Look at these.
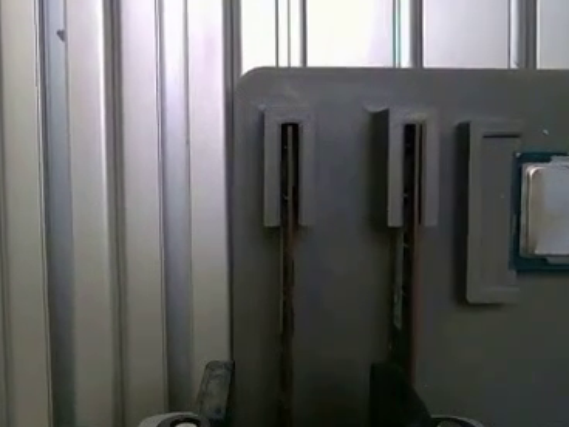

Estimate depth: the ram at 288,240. Around 19.3 centimeters
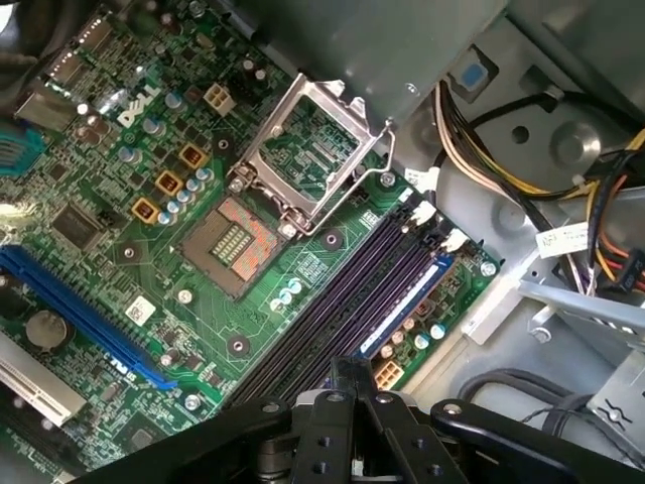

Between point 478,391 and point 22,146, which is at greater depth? Point 478,391
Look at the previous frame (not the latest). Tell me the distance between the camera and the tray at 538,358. Around 20.9 centimeters
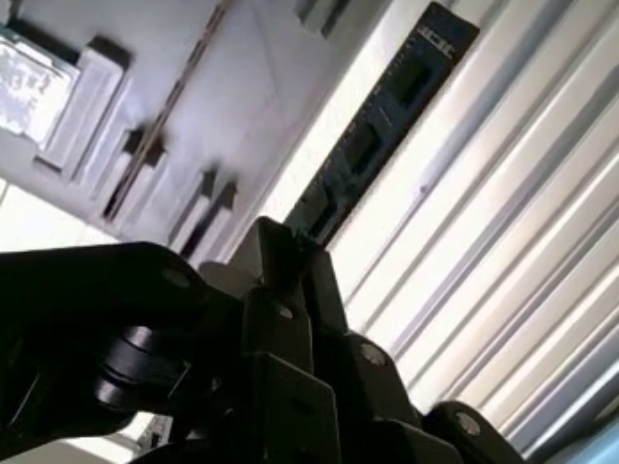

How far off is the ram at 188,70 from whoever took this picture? Around 28.5 centimeters
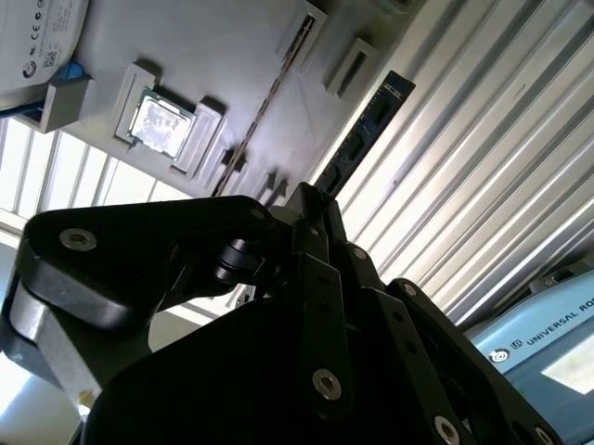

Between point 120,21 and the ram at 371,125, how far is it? Around 18.6 centimeters
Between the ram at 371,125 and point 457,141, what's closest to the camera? The ram at 371,125
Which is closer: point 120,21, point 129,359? Point 129,359
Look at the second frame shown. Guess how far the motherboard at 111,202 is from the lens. Around 20.8 centimeters
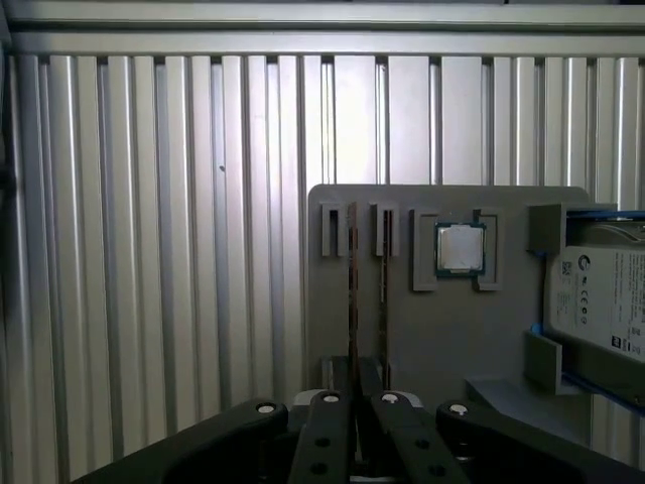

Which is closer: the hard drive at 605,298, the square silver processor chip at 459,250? The hard drive
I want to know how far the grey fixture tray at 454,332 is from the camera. Around 28.8 centimeters
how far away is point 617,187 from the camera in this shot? Around 29.6 centimeters
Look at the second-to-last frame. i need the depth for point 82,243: Around 7.3 centimeters
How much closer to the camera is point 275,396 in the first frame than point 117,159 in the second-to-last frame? 7.3 centimeters
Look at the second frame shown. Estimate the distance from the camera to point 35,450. Around 21.1 centimeters
